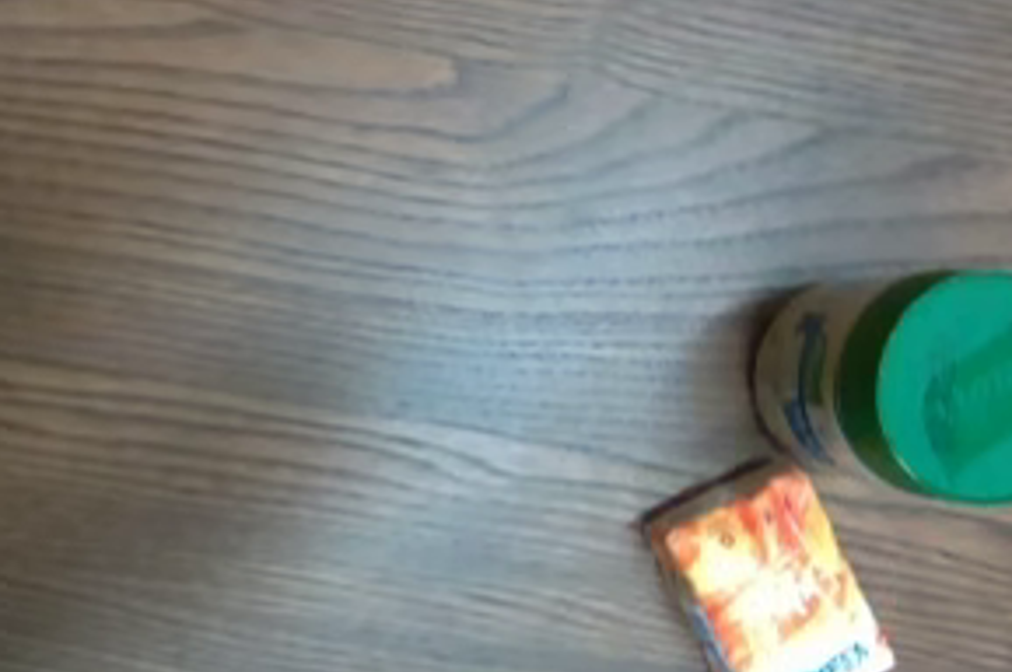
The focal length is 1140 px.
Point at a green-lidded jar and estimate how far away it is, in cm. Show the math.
Location: (929, 372)
Endpoints: (927, 274), (927, 495)
Span in pixels = 495 - 274 = 221 px
Real span ≈ 6.0 cm
Depth = focal length * real span / span in pixels = 1140 * 6.0 / 221 = 31.0 cm
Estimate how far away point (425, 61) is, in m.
0.381
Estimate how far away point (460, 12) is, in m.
0.380
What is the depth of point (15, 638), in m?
0.383
